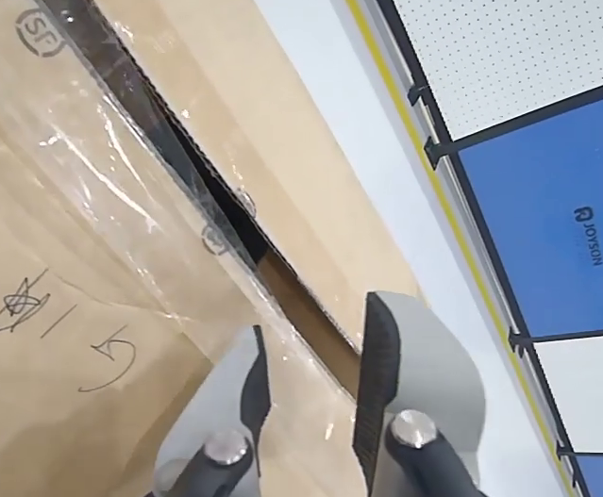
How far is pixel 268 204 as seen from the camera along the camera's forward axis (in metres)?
0.158

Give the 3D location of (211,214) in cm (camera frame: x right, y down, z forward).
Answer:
(-2.9, -0.9, 14.6)

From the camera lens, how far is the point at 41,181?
11.9cm

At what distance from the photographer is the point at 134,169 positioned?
0.132 metres

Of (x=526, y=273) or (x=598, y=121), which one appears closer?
(x=598, y=121)

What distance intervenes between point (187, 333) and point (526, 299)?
3.204 m

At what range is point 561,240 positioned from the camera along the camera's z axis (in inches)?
100.85

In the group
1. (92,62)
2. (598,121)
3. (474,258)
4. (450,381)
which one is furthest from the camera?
(474,258)

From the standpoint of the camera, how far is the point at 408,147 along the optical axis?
2.234 meters

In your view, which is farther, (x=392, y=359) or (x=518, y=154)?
(x=518, y=154)

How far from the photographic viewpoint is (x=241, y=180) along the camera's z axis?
0.493 ft

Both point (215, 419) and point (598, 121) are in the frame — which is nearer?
point (215, 419)

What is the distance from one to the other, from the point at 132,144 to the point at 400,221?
193.2 centimetres

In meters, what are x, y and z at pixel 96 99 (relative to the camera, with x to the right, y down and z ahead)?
(-0.055, -0.038, 0.127)

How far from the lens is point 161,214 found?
0.136m

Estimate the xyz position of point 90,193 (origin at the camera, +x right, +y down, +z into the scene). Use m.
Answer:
(-0.056, -0.013, 0.125)

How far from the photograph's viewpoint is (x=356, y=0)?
83.75 inches

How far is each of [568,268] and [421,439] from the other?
3.032m

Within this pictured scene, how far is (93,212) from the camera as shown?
0.125m

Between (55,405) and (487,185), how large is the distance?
269.6cm

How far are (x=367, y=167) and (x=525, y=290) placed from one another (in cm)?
169.0

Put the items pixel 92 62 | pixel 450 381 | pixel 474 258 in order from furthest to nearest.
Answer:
1. pixel 474 258
2. pixel 92 62
3. pixel 450 381

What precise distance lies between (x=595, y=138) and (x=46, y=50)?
2.569 metres
